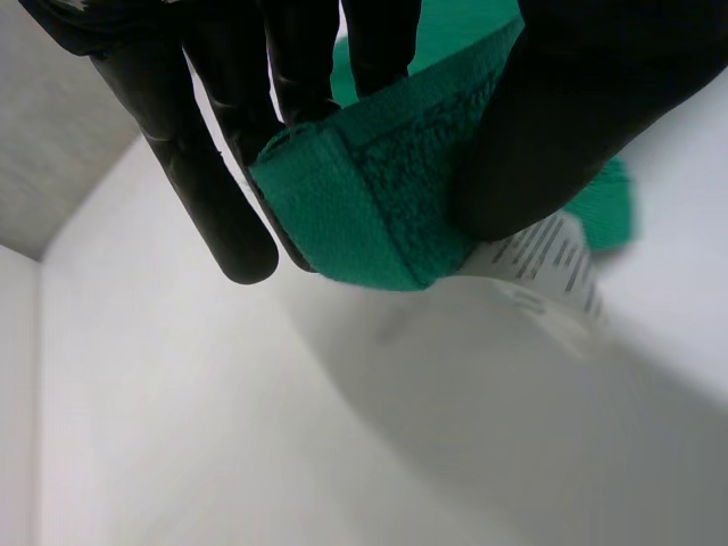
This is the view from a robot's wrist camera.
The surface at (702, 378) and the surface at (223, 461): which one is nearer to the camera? the surface at (702, 378)
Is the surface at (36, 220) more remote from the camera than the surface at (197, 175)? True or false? true
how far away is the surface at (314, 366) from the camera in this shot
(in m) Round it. 0.20 meters
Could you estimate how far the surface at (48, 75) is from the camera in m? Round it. 0.54 meters
